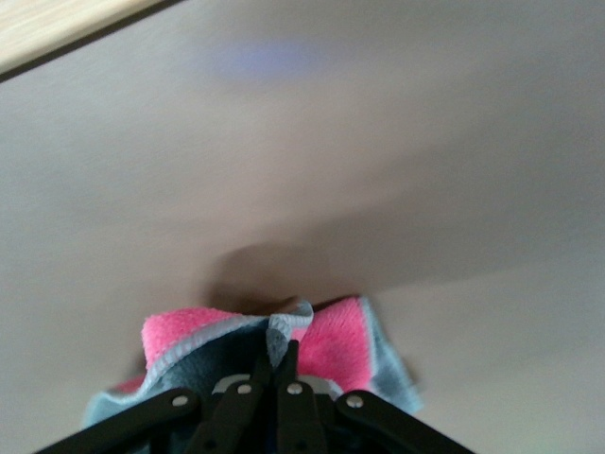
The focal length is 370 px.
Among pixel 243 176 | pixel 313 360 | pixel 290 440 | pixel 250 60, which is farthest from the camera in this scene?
pixel 313 360

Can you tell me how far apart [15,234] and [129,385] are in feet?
0.322

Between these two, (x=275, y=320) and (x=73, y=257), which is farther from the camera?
(x=73, y=257)

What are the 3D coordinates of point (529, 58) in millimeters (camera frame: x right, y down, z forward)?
(88, -66, 141)

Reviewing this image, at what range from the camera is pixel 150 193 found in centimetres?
16.6

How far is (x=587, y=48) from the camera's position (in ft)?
0.460

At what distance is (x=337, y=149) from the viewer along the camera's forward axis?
0.158m

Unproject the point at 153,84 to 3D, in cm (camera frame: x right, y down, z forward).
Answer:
(-5.9, -5.6, 14.3)

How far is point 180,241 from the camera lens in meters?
0.179

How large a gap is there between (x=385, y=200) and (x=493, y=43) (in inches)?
2.94

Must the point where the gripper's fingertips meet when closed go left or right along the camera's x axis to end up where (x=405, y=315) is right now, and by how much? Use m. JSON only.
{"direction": "right", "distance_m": 0.068}

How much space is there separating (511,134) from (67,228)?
20.7 centimetres

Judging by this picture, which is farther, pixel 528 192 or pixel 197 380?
pixel 528 192

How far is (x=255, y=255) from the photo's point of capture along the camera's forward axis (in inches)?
7.26

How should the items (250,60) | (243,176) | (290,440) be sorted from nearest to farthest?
(290,440) → (250,60) → (243,176)

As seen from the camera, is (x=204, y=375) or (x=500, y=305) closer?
(x=204, y=375)

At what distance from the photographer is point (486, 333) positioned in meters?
0.217

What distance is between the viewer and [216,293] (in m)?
0.196

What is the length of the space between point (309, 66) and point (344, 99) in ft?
0.062

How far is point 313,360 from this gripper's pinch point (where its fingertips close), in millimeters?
28

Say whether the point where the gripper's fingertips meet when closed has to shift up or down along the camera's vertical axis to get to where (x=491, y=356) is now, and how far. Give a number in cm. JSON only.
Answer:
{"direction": "down", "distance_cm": 2.0}

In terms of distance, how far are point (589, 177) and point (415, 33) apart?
107 mm

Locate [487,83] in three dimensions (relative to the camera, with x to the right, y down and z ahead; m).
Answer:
(0.073, -0.058, 0.145)

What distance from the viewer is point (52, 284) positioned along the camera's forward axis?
19.0cm

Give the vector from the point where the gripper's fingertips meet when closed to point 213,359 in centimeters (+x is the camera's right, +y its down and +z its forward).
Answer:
(-2.6, -0.7, -1.6)

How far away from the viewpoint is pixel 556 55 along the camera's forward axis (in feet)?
0.462

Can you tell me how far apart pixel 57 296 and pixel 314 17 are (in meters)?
0.187
